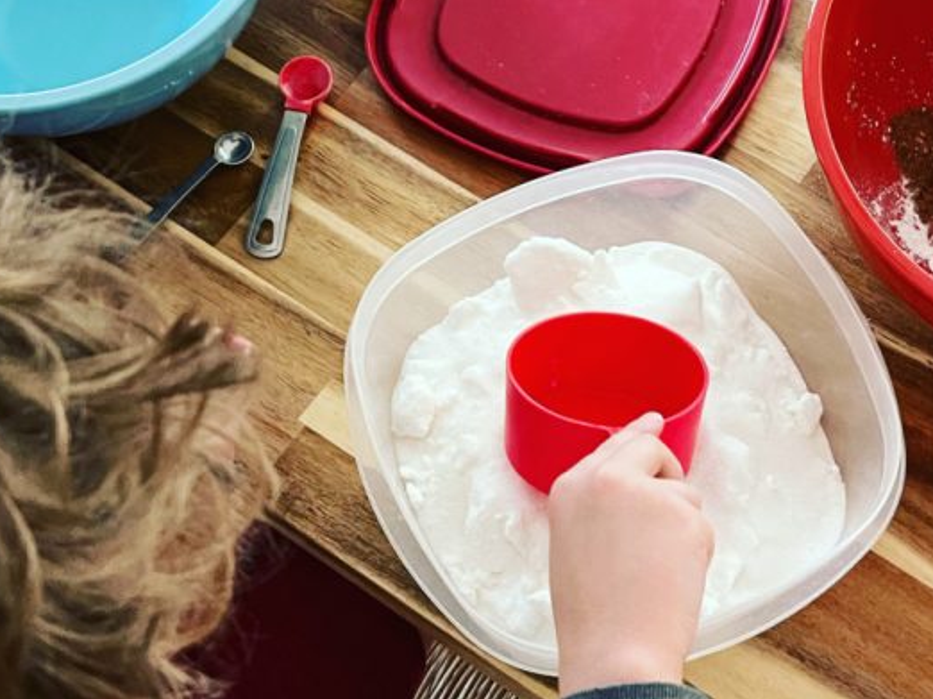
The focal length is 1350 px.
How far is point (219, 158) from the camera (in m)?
0.836
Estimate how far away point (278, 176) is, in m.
0.837
